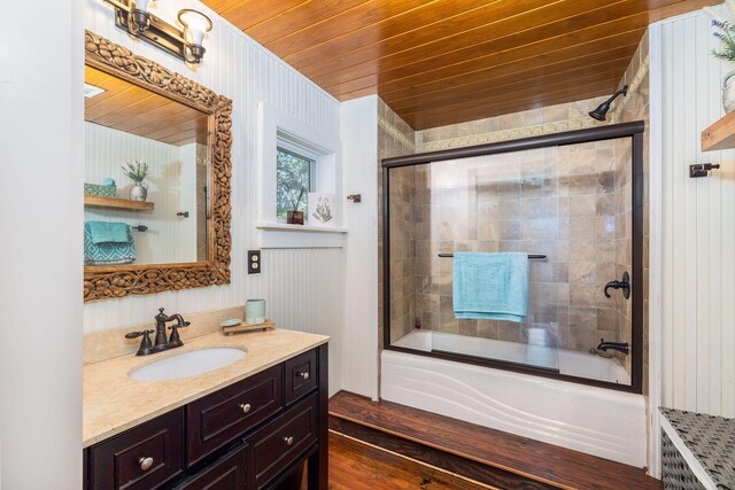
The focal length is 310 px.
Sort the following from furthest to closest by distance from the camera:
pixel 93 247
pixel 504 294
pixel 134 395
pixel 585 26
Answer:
pixel 504 294
pixel 585 26
pixel 93 247
pixel 134 395

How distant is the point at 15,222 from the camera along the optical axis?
0.37 metres

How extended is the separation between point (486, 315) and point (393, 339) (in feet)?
2.31

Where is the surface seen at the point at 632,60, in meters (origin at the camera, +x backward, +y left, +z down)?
(-1.86, -1.57, -1.10)

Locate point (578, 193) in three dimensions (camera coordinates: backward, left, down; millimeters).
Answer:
(-2408, -1620, -397)

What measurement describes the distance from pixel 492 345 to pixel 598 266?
1.00 meters

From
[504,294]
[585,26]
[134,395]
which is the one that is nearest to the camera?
[134,395]

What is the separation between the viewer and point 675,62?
61.5 inches

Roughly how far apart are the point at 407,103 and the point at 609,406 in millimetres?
2345

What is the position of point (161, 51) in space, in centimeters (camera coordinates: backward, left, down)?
(-130, 86, -81)

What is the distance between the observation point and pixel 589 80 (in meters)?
2.13

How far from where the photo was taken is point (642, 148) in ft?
5.40

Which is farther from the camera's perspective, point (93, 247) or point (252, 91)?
point (252, 91)

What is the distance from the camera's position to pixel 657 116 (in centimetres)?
157

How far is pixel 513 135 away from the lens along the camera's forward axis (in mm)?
2678

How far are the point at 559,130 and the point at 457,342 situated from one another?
74.0 inches

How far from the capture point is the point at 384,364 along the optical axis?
7.47 feet

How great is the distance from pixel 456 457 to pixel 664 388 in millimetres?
1086

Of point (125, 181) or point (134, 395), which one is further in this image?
point (125, 181)

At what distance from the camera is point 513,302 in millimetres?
2080

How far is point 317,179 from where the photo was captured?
2.34 metres

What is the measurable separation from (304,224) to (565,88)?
209 centimetres

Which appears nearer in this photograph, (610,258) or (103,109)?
(103,109)
